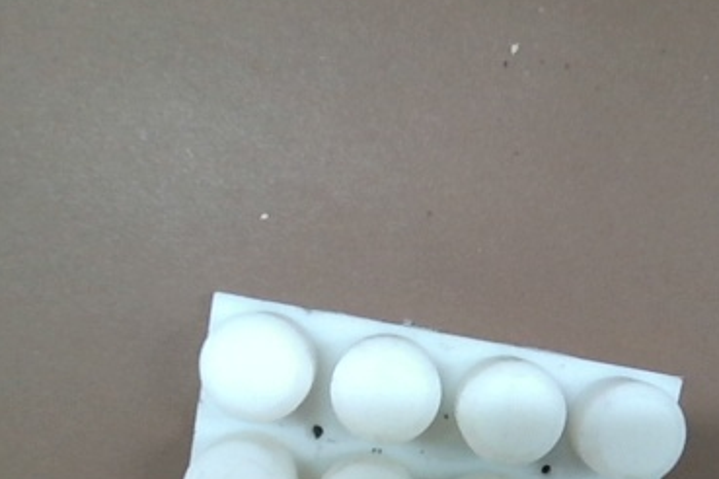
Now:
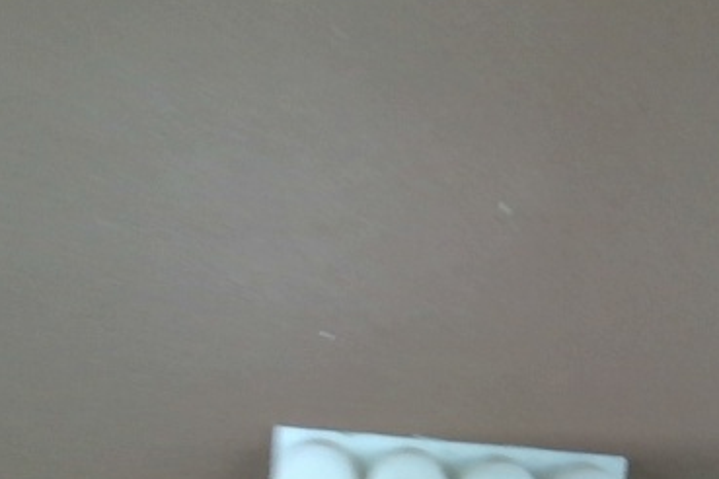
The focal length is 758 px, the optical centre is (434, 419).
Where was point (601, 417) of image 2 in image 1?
[653, 321]
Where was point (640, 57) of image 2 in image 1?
out of view
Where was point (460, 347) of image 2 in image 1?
[473, 208]
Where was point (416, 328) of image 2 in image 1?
[414, 176]
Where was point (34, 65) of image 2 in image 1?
out of view
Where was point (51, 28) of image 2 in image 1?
out of view
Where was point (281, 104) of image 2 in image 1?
out of view
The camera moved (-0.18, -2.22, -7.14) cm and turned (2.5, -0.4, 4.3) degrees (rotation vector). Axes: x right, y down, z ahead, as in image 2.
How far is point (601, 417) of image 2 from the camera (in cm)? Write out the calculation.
Match in image 1: (653, 321)
Lens distortion: small
Without the rotation = (653, 321) rotated by (-2.5, 0.4, -4.3) degrees = (651, 338)
Disparity in y = 338 − 417 = -79 px
Pixels from centre = 338 − 419 = -81 px
Depth = (focal length × move down − pixels from centre × move ahead) ÷ disparity = (758 × (-2.22) − (-81) × (-7.14)) ÷ (-79) = (-1682.76 − 578.34) ÷ (-79) = -2261.1 ÷ (-79) = 28.6 cm
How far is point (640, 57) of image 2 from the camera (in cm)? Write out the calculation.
Match in image 1: out of view, so can't triangulate
Depth ≈ 26.9 cm
